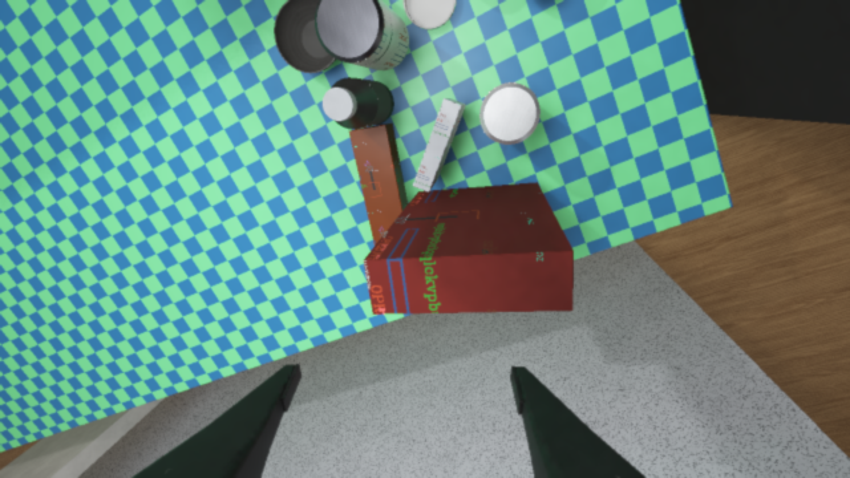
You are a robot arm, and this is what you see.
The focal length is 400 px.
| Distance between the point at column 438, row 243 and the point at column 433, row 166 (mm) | 143 mm |
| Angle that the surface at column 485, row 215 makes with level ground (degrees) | 90° |
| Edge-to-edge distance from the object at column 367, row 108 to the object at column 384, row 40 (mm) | 12 mm |
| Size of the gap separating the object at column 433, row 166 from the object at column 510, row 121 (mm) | 21 mm |
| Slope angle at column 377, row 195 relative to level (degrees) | 0° |
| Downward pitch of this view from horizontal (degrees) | 69° |
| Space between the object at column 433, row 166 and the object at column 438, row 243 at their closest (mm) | 13 mm |
